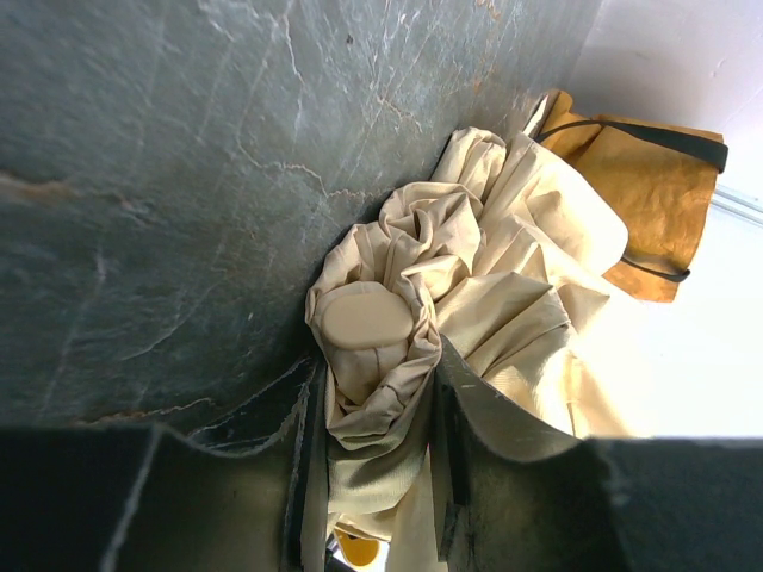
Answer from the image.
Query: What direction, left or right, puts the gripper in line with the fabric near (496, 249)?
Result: Right!
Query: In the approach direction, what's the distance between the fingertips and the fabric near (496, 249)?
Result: The fabric near (496, 249): 0.031 meters.
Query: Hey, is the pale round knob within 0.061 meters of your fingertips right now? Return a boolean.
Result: True
